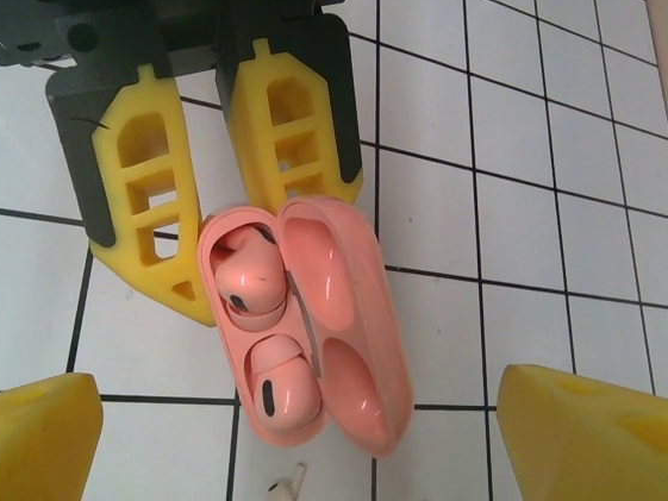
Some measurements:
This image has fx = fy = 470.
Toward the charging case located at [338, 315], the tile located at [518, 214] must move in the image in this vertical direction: down.
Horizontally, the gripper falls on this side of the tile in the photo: left
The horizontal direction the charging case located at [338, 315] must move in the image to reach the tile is right.
